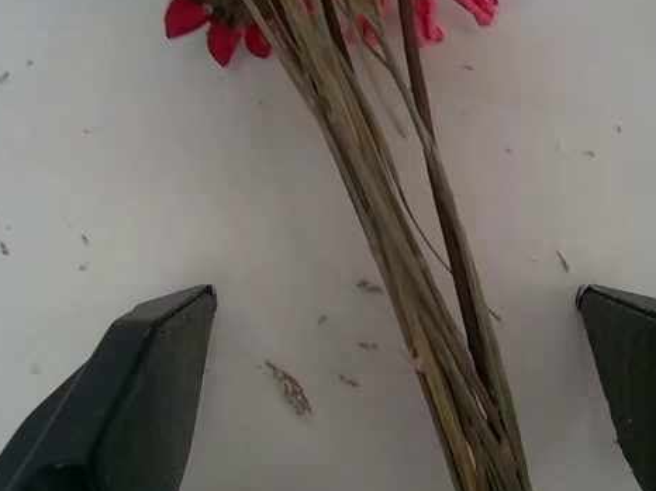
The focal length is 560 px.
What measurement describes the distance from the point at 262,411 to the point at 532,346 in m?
0.053

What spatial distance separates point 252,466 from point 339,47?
0.077 m

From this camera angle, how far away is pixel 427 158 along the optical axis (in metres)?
0.097

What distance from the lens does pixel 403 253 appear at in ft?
0.283

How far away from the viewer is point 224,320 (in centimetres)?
10.9

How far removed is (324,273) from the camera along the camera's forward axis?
10.9 centimetres

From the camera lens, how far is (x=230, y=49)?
11.3cm

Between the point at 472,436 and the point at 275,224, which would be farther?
the point at 275,224

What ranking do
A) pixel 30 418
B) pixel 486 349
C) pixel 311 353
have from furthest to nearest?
pixel 311 353
pixel 486 349
pixel 30 418

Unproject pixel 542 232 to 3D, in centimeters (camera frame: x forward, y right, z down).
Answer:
(11.0, 4.3, -0.2)

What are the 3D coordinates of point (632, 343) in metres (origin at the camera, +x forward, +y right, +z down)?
(0.083, 0.047, 0.015)

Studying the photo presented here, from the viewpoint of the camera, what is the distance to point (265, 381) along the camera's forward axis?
0.106 meters

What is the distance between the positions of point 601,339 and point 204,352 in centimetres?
6.7

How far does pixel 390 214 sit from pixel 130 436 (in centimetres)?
4.9

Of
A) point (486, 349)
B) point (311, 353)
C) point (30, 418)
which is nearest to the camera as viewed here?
point (30, 418)

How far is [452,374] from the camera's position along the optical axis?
3.28 inches

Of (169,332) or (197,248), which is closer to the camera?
(169,332)

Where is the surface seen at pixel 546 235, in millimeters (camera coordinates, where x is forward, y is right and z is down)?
(110, 44, -2)

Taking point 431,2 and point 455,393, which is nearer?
point 455,393

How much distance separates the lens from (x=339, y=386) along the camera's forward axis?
0.104 metres

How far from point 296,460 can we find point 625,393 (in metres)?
0.057

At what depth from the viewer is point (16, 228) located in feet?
0.389
